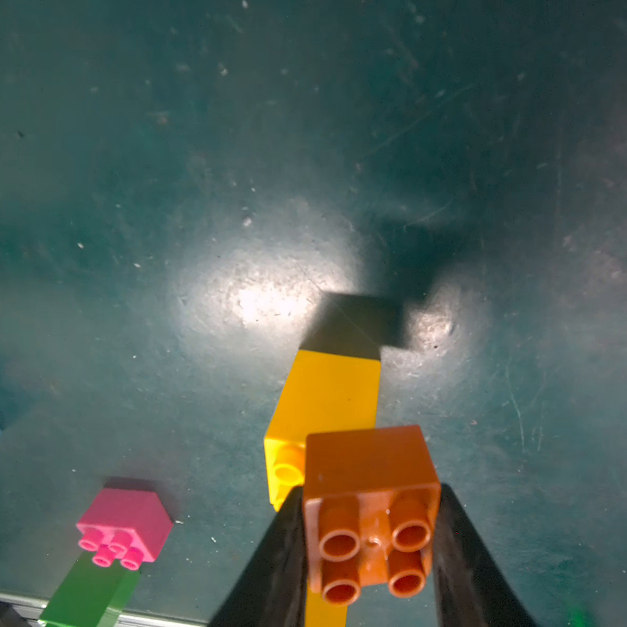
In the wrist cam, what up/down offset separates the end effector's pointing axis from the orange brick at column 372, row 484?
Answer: Up: 2.3 centimetres
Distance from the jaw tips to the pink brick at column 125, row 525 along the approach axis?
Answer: About 5.1 centimetres
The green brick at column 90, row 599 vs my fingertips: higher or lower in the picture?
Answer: Lower
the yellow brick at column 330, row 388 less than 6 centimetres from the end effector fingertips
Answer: Yes
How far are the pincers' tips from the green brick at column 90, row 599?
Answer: About 23.1 centimetres
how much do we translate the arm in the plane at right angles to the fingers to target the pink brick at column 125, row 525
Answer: Left: 12.1 centimetres and down: 8.5 centimetres
